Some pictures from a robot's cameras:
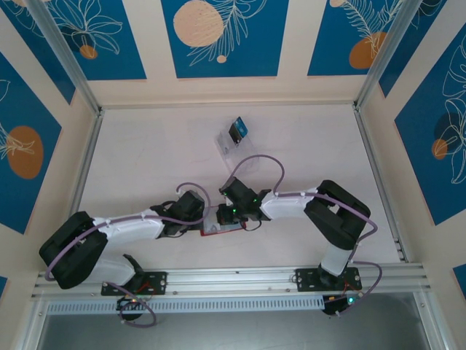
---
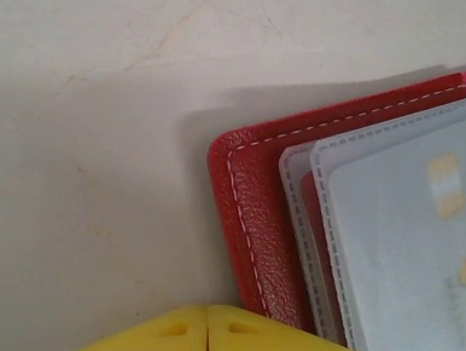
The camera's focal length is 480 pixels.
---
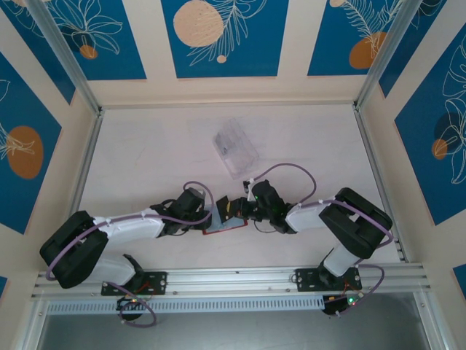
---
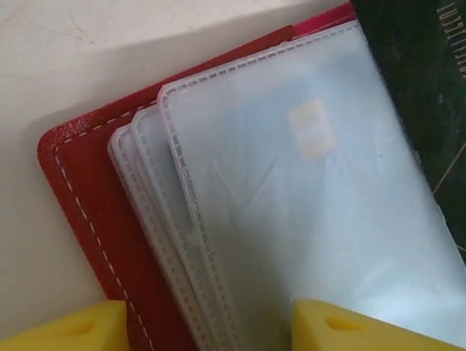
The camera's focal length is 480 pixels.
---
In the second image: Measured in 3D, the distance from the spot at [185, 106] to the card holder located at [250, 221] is 0.9 inches.
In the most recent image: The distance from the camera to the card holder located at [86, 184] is 3.5 inches.
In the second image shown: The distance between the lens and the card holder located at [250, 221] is 3.3 inches.
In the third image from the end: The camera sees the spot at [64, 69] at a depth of 3.1 inches.
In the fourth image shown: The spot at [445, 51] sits 3.6 inches from the camera.
